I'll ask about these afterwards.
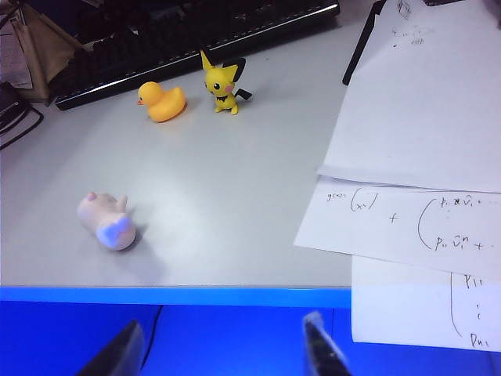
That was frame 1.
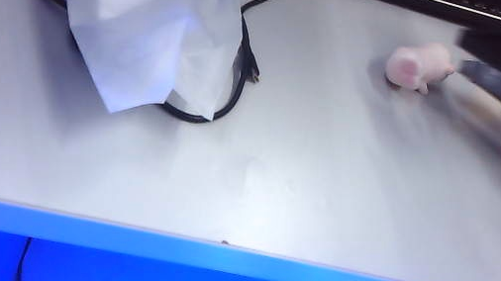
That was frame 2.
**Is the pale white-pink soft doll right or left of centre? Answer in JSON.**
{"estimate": "right"}

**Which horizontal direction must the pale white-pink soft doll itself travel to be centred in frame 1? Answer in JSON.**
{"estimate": "right"}

